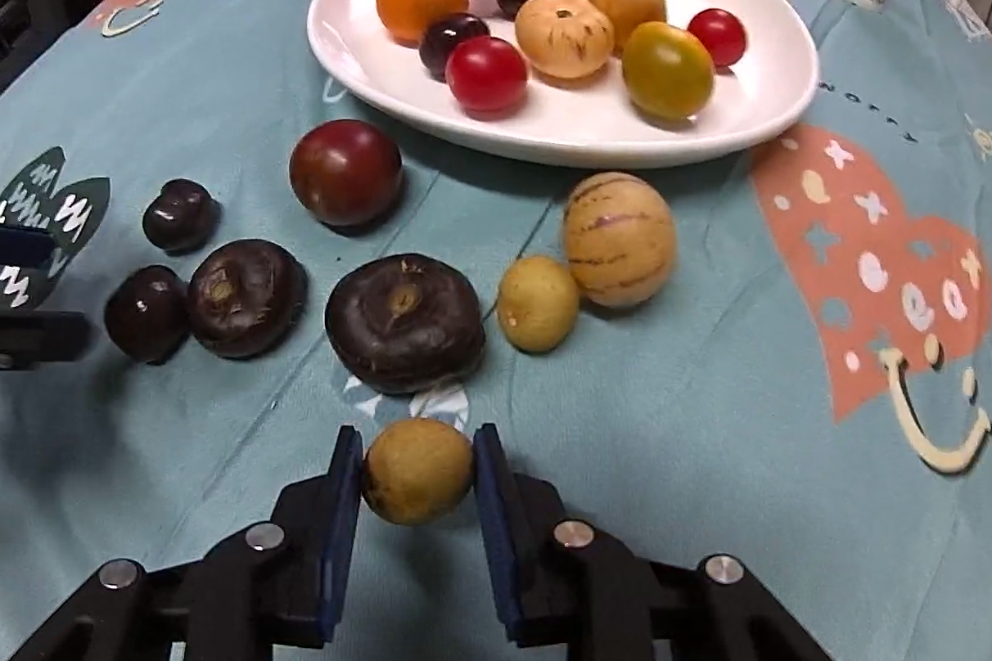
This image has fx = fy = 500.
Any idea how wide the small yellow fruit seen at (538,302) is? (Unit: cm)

I'd estimate 2.5 cm.

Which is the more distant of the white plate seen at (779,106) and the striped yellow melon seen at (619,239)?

I think the white plate.

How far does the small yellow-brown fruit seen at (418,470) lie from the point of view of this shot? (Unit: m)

It's 0.105 m away.

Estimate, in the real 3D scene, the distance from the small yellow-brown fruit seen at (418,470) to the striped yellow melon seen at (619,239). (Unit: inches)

It's about 3.2 in.

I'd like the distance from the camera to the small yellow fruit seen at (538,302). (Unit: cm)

I'd estimate 14.0 cm.

